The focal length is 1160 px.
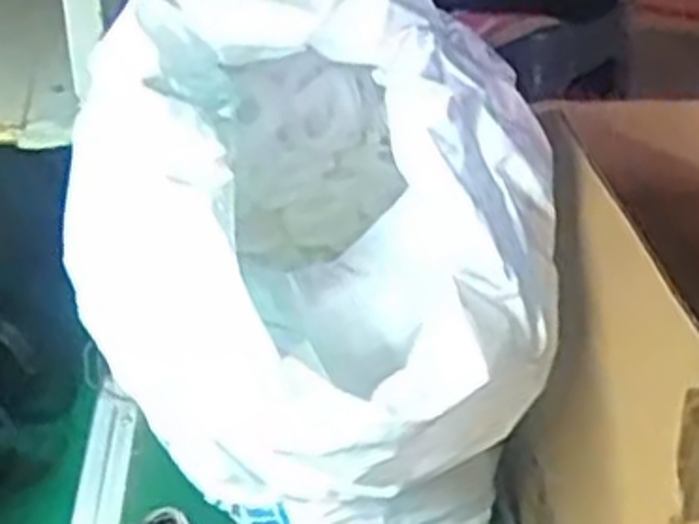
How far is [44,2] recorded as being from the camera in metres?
1.119

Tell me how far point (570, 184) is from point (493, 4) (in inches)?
42.53

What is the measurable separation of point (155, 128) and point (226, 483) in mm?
276

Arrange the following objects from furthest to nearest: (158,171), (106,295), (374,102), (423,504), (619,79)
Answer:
(619,79)
(374,102)
(423,504)
(106,295)
(158,171)

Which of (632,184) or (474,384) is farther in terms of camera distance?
(632,184)

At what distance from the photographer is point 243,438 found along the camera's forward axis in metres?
0.800

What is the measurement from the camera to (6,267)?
3.308 ft

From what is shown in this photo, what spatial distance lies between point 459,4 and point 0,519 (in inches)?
48.30

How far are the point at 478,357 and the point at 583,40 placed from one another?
4.747 feet

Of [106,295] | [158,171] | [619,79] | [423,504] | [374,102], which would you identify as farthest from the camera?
[619,79]

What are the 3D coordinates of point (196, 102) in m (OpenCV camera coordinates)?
(-0.104, -0.108, 0.786)

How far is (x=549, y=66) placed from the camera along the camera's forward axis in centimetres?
202.1

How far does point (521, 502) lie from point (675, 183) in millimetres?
286

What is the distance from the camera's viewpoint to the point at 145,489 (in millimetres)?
991

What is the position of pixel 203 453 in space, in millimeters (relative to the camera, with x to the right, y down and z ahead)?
(-106, 140, 839)

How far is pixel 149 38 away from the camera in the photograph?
2.580ft

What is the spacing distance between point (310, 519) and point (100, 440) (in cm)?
26.0

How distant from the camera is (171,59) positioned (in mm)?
805

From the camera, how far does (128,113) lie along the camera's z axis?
0.744 meters

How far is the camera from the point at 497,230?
0.792 meters

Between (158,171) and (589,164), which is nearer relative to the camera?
(158,171)

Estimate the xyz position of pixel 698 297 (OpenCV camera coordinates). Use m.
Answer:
(0.286, 0.029, 0.954)

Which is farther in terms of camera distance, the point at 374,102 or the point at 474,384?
the point at 374,102
